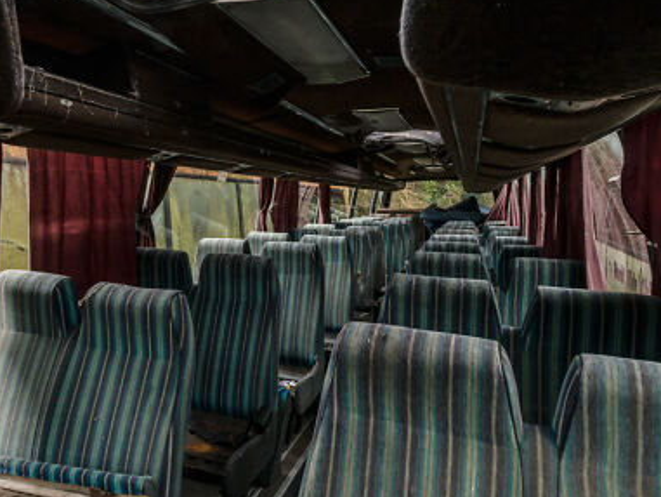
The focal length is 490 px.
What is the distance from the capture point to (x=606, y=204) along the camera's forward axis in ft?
19.4

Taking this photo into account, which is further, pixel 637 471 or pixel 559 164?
pixel 559 164

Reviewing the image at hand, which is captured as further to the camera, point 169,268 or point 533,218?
point 533,218

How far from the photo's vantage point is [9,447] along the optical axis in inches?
84.9

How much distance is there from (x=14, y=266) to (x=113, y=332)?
140cm

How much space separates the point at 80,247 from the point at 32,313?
3.15 ft

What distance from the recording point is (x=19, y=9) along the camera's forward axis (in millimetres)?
1701

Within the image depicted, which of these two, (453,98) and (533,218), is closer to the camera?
(453,98)

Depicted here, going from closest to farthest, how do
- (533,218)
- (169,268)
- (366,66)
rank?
(366,66) → (169,268) → (533,218)

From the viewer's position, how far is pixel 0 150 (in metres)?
2.30

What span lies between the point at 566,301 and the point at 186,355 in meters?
1.75

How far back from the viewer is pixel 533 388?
252 cm

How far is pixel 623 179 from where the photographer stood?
8.49ft

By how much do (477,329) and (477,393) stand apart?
982 mm

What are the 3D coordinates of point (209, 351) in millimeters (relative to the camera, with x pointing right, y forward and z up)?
(-859, 3328, -708)

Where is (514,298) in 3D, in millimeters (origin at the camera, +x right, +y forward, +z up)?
(1342, 4069, -356)

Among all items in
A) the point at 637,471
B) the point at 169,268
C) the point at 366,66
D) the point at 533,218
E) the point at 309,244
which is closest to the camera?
the point at 637,471

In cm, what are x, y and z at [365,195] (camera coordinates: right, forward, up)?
(108, 1785, 195)

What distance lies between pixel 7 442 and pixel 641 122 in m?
3.30

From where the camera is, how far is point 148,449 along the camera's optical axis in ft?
6.73

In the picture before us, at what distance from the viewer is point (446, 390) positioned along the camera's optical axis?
1.48m

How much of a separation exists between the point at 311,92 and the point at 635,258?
3714 mm

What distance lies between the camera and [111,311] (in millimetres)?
2233
